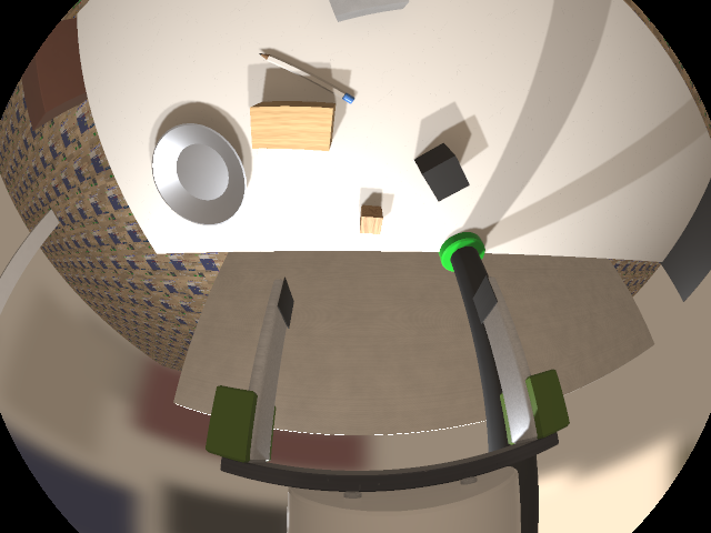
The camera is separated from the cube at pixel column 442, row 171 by 266mm.
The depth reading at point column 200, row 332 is 599mm.
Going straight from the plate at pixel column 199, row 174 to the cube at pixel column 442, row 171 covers 359mm.
